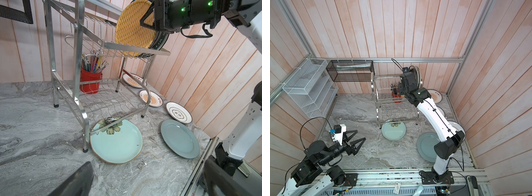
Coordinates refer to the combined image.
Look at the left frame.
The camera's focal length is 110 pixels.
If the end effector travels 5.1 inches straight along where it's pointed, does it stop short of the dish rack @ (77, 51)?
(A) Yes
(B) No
A
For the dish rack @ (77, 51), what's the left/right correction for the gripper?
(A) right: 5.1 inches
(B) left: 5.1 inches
B
